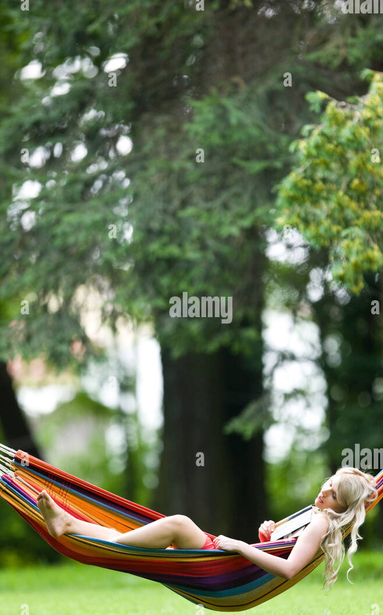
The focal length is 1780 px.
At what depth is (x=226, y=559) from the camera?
22.1 feet

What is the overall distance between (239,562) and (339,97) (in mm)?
8171

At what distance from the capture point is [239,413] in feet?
82.5

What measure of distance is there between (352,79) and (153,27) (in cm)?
168

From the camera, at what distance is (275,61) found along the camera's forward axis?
584 inches

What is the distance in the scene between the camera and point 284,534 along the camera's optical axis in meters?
7.21

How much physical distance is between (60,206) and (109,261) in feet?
2.81

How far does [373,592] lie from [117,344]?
755 inches

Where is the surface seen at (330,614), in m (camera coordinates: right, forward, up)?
(0.79, 10.02, -1.74)

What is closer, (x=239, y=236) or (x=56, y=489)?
(x=56, y=489)

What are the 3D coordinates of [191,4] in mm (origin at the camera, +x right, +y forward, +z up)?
(3, 14862, 2522)

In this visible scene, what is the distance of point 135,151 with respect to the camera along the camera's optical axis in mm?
15542

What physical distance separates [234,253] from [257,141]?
1.67 m

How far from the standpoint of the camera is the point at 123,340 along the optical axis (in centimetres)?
3385

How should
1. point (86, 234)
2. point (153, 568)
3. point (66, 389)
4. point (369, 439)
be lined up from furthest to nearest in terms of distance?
1. point (66, 389)
2. point (369, 439)
3. point (86, 234)
4. point (153, 568)

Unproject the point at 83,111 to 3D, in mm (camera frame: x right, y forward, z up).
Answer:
(-986, 16207, 1780)

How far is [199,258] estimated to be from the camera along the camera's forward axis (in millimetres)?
15063

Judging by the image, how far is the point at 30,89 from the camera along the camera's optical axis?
21476mm

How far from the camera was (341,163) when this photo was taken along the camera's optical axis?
31.6 feet

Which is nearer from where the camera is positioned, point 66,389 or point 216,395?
point 216,395

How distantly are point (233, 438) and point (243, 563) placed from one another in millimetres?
17683

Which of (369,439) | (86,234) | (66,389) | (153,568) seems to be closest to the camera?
(153,568)

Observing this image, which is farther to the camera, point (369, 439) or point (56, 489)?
point (369, 439)
